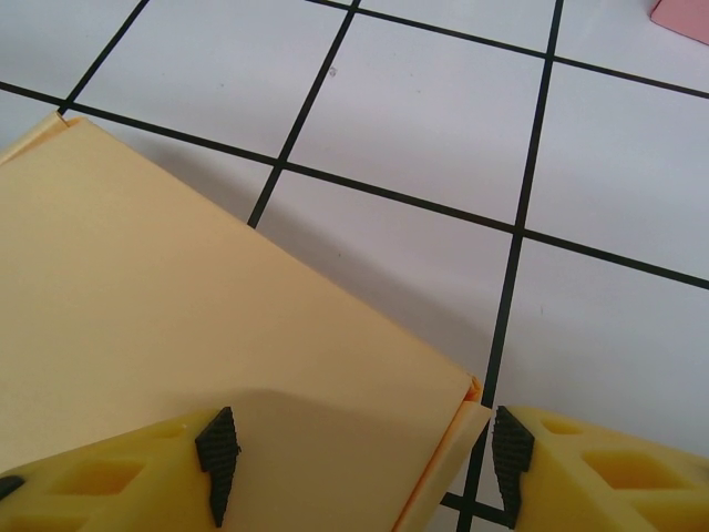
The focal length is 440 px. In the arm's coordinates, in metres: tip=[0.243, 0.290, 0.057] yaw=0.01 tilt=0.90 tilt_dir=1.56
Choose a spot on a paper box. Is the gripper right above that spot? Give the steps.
Paper box: at (198, 299)
Going straight down, the gripper lands at: (362, 435)
Gap right in the picture ≈ -0.041 m
Gap up in the picture ≈ 0.032 m
Picture right, in the arm's axes = (cos(yaw), sin(yaw)) = (cos(0.01), sin(0.01)) = (1.000, 0.010)
Picture up, in the arm's axes = (-sin(yaw), cos(yaw)) = (-0.010, 1.000)
Move = gap right × picture right + gap up × picture up = -0.041 × (1.000, 0.010) + 0.032 × (-0.010, 1.000) = (-0.041, 0.032) m
New position = tip + move = (0.243, 0.290) + (-0.041, 0.032) = (0.202, 0.322) m
Length of the move = √((-0.041)² + 0.032²) = 0.052 m
Lined up (within 0.02 m)? 0.052 ≥ 0.02, so no
